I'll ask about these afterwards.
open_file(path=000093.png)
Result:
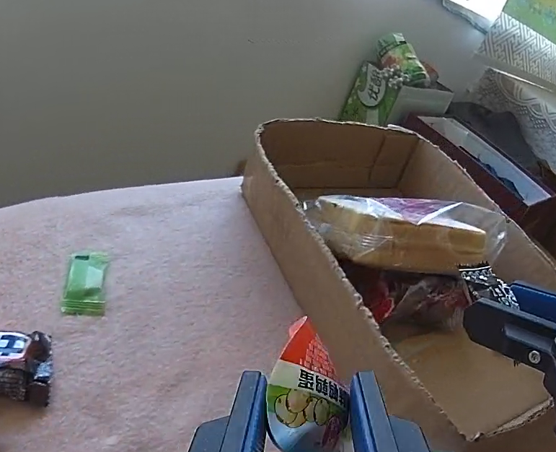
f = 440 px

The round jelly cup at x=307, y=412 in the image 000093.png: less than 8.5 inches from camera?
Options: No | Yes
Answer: Yes
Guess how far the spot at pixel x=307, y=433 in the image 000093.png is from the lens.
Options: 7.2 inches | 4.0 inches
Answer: 4.0 inches
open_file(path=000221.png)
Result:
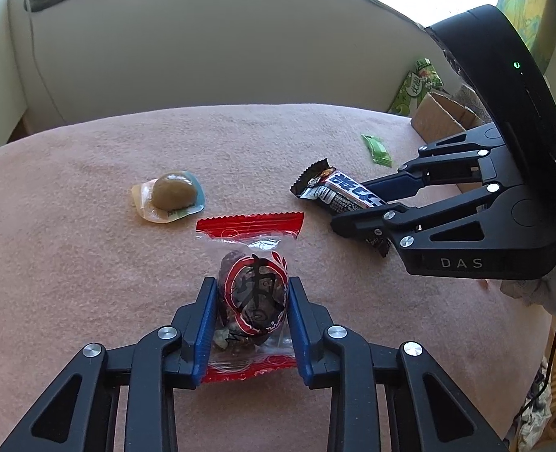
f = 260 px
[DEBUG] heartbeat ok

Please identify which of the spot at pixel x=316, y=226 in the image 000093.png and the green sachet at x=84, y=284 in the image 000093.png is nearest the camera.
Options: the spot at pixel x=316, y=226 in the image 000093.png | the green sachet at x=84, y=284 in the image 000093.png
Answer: the green sachet at x=84, y=284 in the image 000093.png
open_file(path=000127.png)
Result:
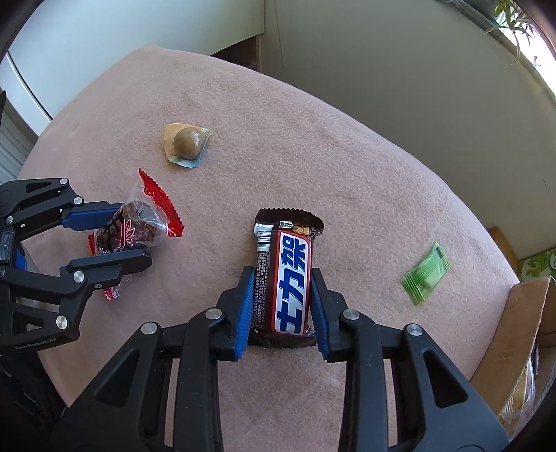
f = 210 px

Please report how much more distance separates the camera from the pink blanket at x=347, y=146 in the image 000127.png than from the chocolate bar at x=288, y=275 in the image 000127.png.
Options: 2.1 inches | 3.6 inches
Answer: 2.1 inches
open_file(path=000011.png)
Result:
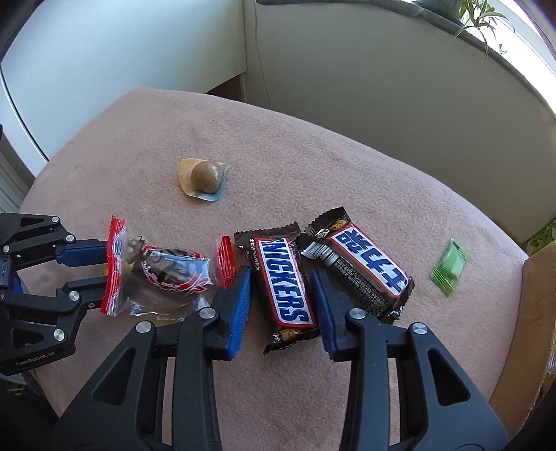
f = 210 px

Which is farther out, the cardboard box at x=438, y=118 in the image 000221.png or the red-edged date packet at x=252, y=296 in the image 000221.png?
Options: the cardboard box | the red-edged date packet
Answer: the cardboard box
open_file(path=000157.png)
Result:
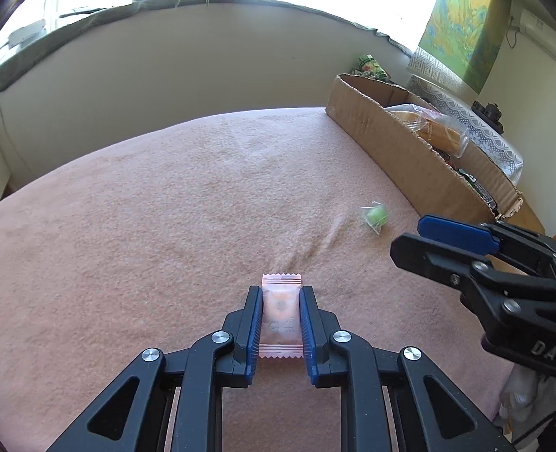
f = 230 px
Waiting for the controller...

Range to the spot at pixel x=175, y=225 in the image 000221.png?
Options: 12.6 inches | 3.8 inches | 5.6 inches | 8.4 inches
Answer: 5.6 inches
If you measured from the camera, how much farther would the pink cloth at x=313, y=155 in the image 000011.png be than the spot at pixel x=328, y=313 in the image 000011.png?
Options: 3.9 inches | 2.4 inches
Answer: 3.9 inches
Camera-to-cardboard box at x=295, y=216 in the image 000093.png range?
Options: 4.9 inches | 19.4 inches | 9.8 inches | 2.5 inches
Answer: 9.8 inches
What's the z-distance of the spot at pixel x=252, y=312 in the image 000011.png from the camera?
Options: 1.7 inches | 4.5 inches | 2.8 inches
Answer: 4.5 inches
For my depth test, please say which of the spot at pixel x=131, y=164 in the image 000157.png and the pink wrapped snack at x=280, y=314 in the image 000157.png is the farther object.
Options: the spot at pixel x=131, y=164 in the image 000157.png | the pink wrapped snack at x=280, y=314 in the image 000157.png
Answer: the spot at pixel x=131, y=164 in the image 000157.png
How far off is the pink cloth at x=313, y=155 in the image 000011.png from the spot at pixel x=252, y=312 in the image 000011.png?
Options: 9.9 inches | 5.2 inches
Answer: 5.2 inches
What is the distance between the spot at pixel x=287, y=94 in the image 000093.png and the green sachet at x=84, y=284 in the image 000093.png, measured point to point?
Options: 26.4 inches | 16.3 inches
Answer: 26.4 inches
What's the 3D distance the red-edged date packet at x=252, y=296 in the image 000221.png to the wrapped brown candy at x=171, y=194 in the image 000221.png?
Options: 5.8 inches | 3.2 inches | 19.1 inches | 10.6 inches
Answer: 3.2 inches
